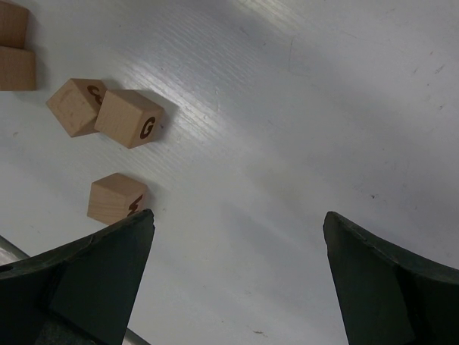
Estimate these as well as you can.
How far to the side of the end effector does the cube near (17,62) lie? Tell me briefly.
Roughly 16.6 centimeters left.
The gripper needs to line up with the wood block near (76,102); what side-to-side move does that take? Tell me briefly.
For the wood block near (76,102): 11.2 centimeters left.
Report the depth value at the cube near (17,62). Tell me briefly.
Around 21.7 centimeters.
